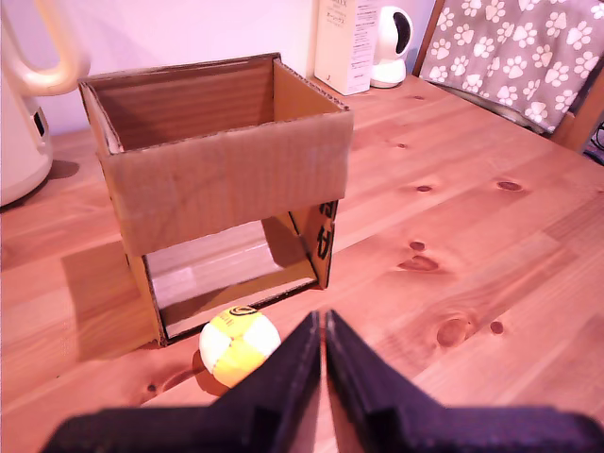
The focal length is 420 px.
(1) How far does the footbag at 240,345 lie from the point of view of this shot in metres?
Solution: around 0.292m
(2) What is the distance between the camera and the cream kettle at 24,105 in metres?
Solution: around 0.412m
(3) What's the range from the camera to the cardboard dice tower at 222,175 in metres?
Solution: around 0.256m
